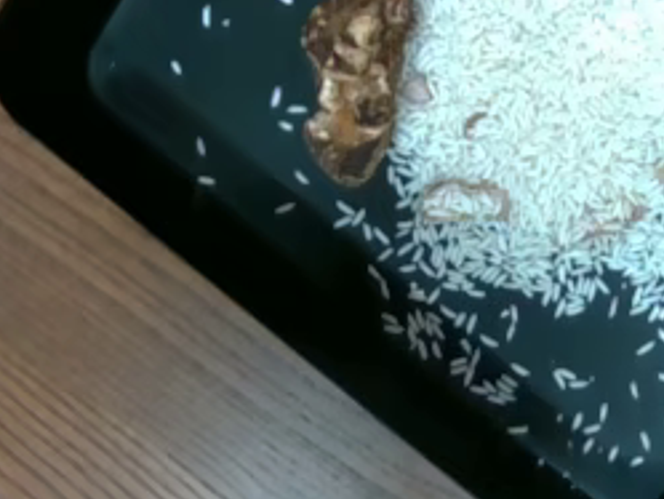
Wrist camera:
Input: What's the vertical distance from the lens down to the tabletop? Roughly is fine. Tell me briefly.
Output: The lens's height over the tabletop is 28cm.
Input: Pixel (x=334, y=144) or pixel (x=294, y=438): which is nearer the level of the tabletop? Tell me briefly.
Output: Of pixel (x=334, y=144) and pixel (x=294, y=438), pixel (x=294, y=438) is lower.
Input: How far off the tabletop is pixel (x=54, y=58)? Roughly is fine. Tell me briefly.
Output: Measured up from the tabletop, pixel (x=54, y=58) is at 2cm.
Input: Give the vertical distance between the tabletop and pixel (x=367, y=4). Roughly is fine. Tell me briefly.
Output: Measured up from the tabletop, pixel (x=367, y=4) is at 3cm.
